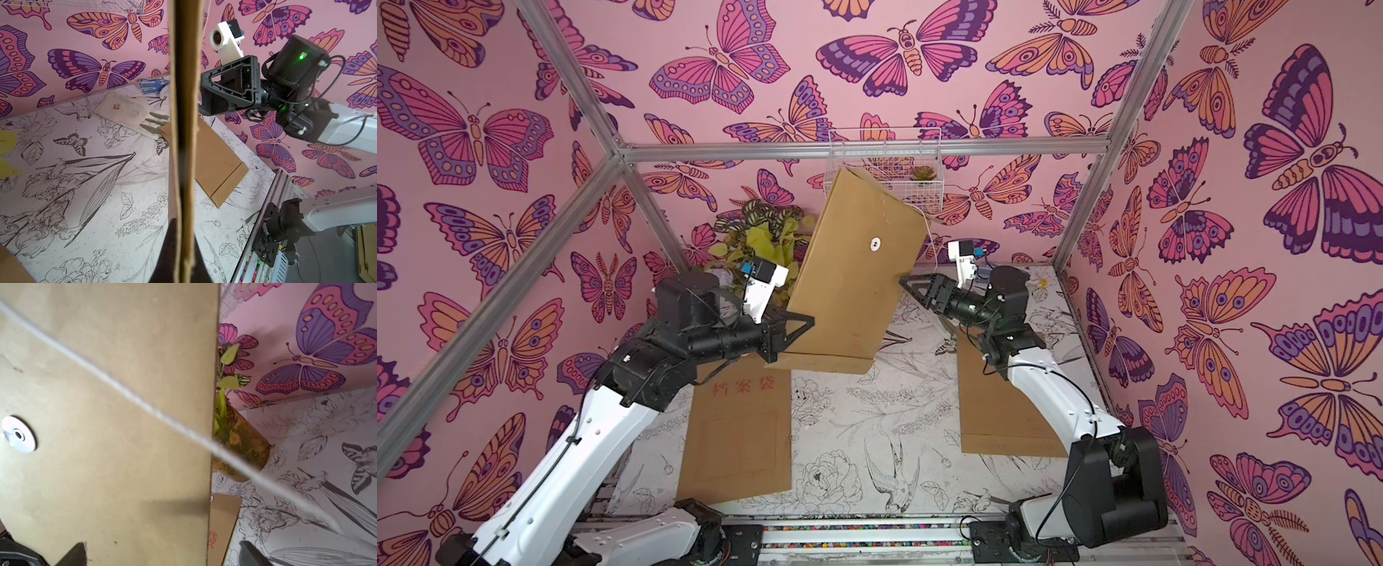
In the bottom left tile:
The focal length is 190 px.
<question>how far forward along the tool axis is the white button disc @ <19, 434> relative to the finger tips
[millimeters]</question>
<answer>Looks like 64mm.</answer>
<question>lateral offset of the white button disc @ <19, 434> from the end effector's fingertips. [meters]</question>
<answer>0.106m left or so.</answer>
